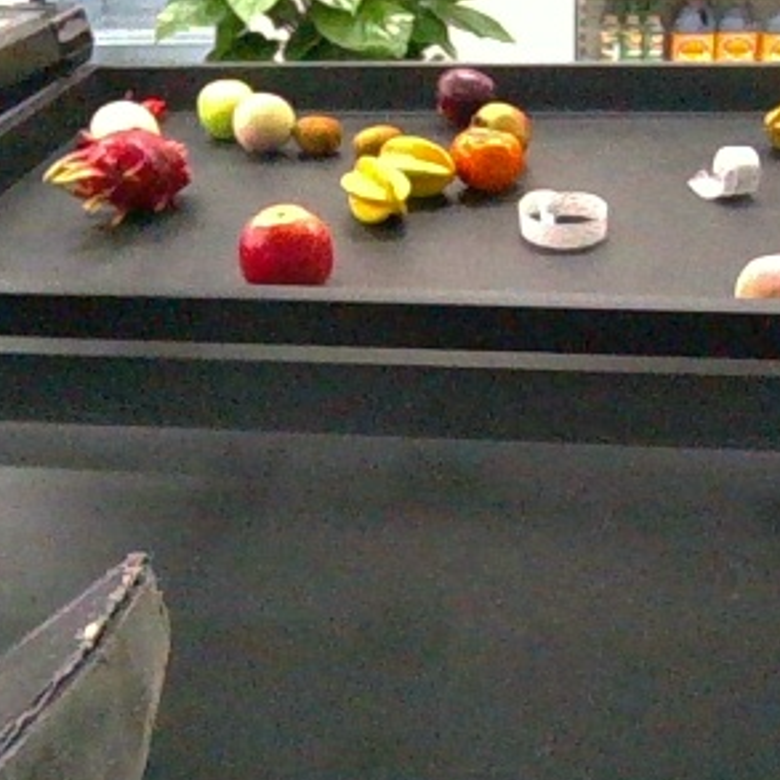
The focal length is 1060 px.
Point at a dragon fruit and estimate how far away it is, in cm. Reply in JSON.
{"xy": [126, 171], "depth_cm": 118.8}
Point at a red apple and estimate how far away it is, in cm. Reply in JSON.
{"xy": [286, 243], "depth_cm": 104.5}
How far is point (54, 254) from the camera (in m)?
1.130
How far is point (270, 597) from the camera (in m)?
0.695
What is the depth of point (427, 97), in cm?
154.7
